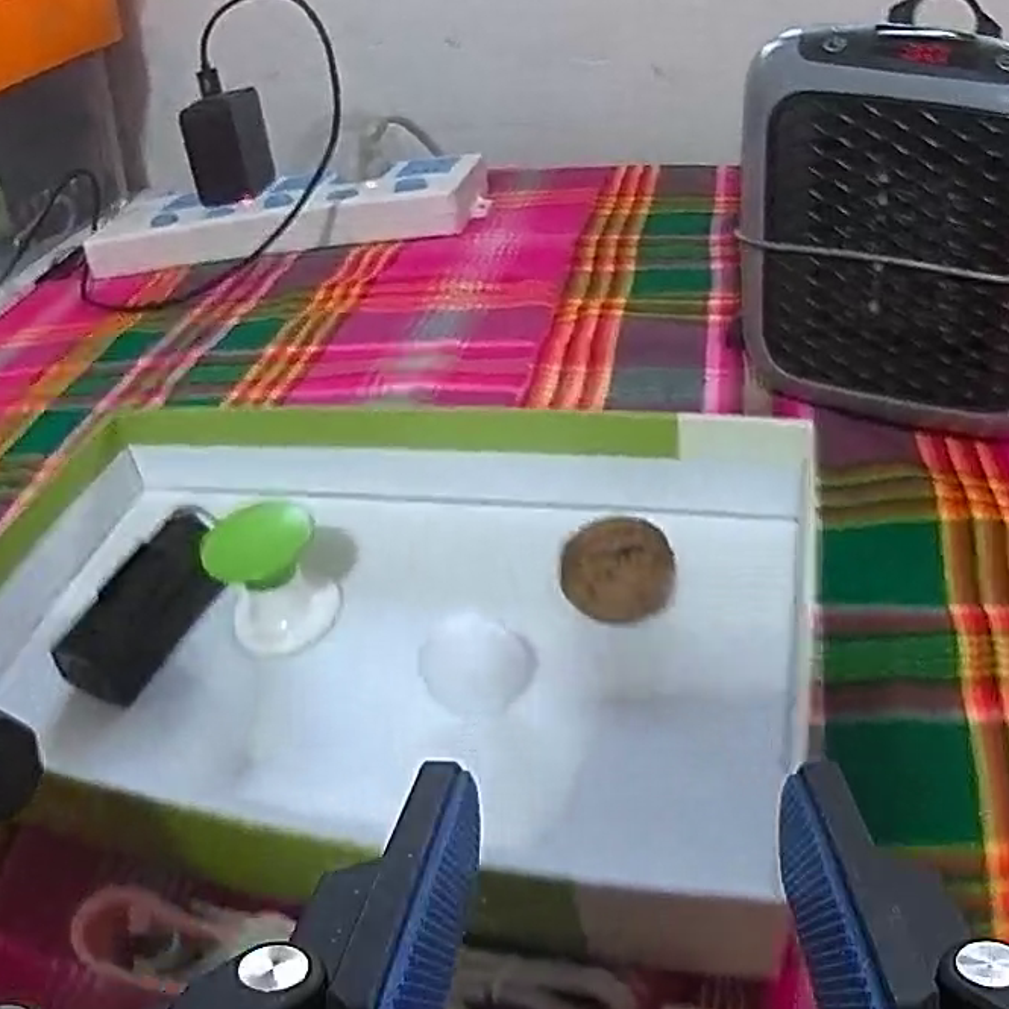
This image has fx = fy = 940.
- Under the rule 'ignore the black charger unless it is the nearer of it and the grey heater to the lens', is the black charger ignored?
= yes
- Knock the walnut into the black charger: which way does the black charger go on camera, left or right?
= left
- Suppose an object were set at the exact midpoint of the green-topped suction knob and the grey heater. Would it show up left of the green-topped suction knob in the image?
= no
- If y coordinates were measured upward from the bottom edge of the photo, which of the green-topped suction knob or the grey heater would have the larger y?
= the grey heater
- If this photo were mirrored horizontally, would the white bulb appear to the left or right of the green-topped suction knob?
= left
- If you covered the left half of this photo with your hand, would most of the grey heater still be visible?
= yes
